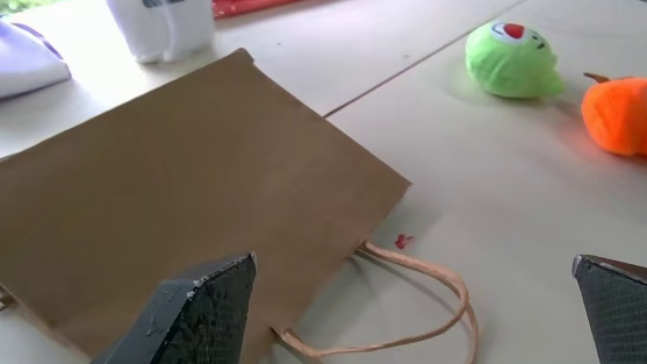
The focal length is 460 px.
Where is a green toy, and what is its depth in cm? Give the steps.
Location: (513, 59)
Endpoints: (465, 59), (556, 59)
Span in the image = 556 - 465 = 91 px
Real span ≈ 7.9 cm
Depth = focal length × real span / span in the image = 460 × 7.9 / 91 = 39.9 cm
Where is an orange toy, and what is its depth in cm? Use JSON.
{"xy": [638, 121], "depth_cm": 33.8}
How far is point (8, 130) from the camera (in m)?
0.36
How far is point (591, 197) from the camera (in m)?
0.34
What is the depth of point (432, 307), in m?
0.26
